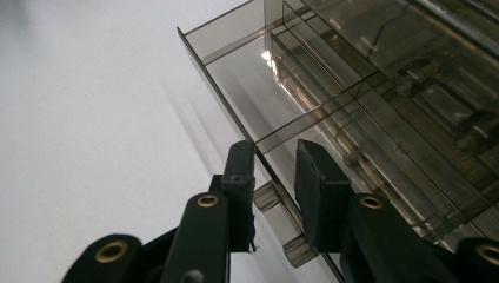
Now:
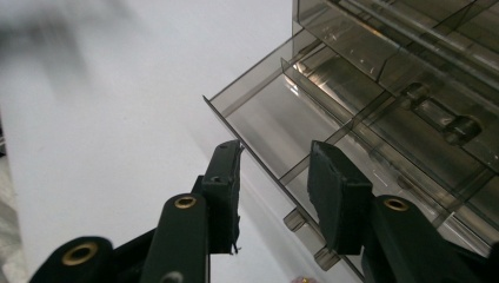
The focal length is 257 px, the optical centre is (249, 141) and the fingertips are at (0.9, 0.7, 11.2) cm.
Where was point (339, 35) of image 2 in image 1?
out of view
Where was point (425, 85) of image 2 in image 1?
[434, 63]
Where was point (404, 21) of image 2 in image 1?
out of view
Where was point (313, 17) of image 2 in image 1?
out of view
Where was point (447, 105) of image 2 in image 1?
[465, 93]
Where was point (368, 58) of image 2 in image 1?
[359, 22]
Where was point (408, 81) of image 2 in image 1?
[411, 58]
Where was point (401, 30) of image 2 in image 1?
out of view
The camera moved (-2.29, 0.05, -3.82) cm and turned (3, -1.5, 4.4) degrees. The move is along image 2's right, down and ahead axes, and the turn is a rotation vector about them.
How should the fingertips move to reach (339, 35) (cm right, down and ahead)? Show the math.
In image 1: out of view, so can't triangulate
Depth by eye ≈ 15.6 cm
Right of the camera = (x - centre x) × depth / focal length = (339 - 249) × 15.6 / 257 = 5.5 cm
Down from the camera = (y - centre y) × depth / focal length = (35 - 141) × 15.6 / 257 = -6.4 cm
From the fingertips = (right, down, depth) - fingertips = (5.5, -6.4, 15.6) - (0.9, 0.7, 11.2) = (4.6, -7.1, 4.4) cm
Between the fingers? no
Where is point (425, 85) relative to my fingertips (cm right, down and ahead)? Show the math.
In image 1: (434, 63)
Lens distortion: small
Corrected for the turn = (434, 63) rotated by (-3, 1.5, -4.4) degrees = (435, 62)
Shift in y = 62 - 85 = -23 px
Pixels from centre = 62 - 141 = -79 px
Depth = (focal length × move down - pixels from centre × move ahead) / shift = (257 × 0.05 - (-79) × (-3.82)) / (-23) = (12.85 - 301.78) / (-23) = -288.93 / (-23) = 12.6 cm
Right of the camera = (x - centre x) × depth / focal length = (425 - 249) × 12.6 / 257 = 8.6 cm
Down from the camera = (y - centre y) × depth / focal length = (85 - 141) × 12.6 / 257 = -2.7 cm
From the fingertips = (right, down, depth) - fingertips = (8.6, -2.7, 12.6) - (0.9, 0.7, 11.2) = (7.7, -3.4, 1.4) cm
Between the fingers? no
